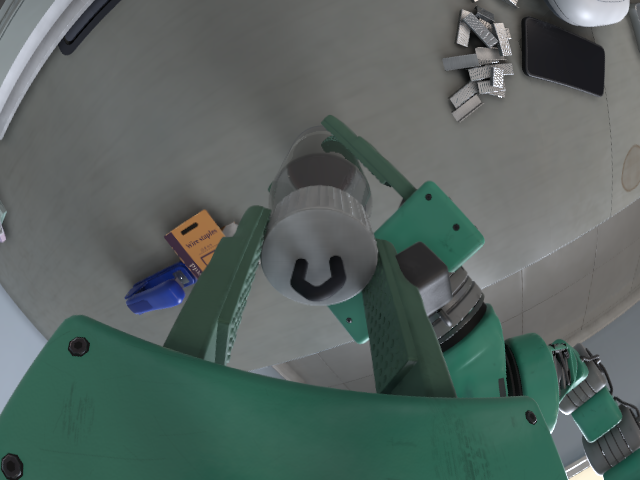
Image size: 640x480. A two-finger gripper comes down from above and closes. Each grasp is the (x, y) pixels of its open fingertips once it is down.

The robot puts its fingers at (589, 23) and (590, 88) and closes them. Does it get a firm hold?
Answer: No

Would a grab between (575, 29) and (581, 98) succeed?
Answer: Yes

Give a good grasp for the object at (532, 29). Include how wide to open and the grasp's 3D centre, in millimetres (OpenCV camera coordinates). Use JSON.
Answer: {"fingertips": [[565, 24], [565, 94]], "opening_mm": 90, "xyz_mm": [293, -215, 212]}

